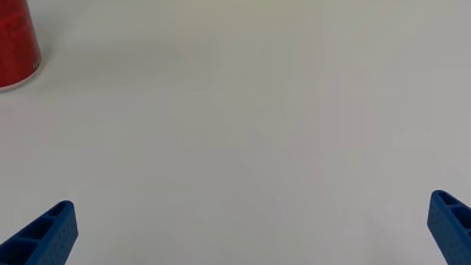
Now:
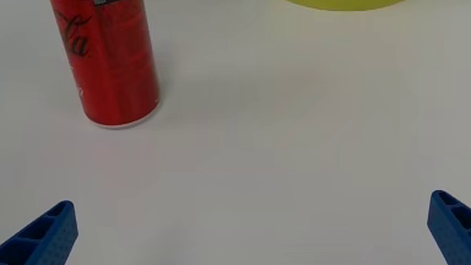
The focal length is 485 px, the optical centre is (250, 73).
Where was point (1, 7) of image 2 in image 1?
out of view
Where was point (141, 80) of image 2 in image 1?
[16, 44]
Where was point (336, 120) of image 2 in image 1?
[214, 89]
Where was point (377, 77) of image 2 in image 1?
[260, 50]
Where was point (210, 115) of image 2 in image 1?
[90, 82]
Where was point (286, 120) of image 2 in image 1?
[165, 88]
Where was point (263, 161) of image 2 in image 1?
[135, 125]
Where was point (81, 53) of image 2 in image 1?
out of view
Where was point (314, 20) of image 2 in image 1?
out of view
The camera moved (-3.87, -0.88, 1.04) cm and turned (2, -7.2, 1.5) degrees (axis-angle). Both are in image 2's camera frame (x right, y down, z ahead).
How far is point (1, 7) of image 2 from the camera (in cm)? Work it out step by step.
Match in image 1: out of view, so can't triangulate
Depth ≈ 47.4 cm
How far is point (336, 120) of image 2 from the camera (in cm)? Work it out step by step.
Match in image 1: (214, 89)
Lens distortion: small
Corrected for the turn = (214, 89) rotated by (-2, 7.2, -1.5) degrees = (276, 106)
Shift in x = 276 - 336 = -60 px
Pixels from centre = 276 - 250 = 26 px
Depth = (focal length · move right - pixels from centre · move ahead) / shift = (485 · (-3.87) - 26 · 1.04) / (-60) = (-1876.95 - 27.04) / (-60) = -1903.99 / (-60) = 31.7 cm
